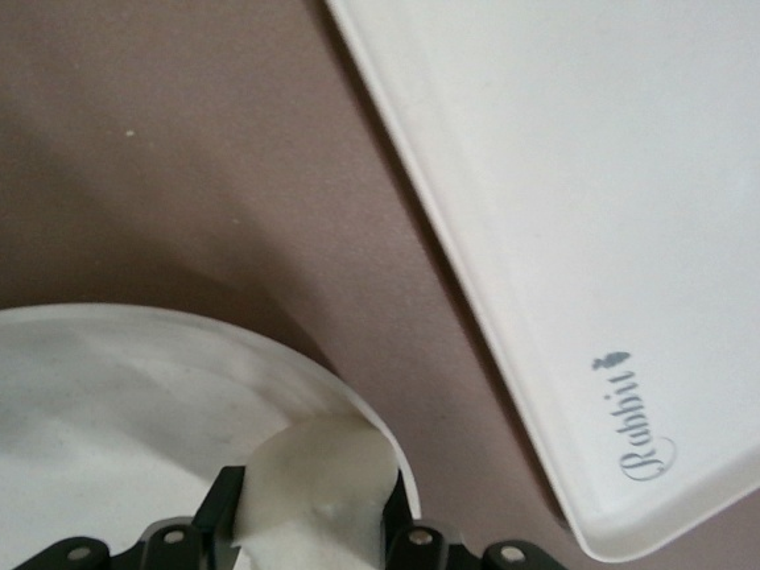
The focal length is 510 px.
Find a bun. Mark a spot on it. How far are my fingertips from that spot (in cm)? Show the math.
Where the fingertips would meet: pixel (309, 515), depth ≈ 16.4 cm
Bun: pixel (318, 465), depth ≈ 13.8 cm
Ahead = object depth - fingertip depth = 13.8 - 16.4 = -2.6 cm
Right of the fingertips ≈ 0.4 cm
Down from the fingertips ≈ -2.4 cm
Total distance = sqrt(ahead^2 + right^2 + down^2) = sqrt((-2.6)^2 + 0.4^2 + (-2.4)^2) = 3.6 cm
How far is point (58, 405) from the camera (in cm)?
14.6
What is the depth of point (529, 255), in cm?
16.3
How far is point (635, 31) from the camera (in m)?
0.141
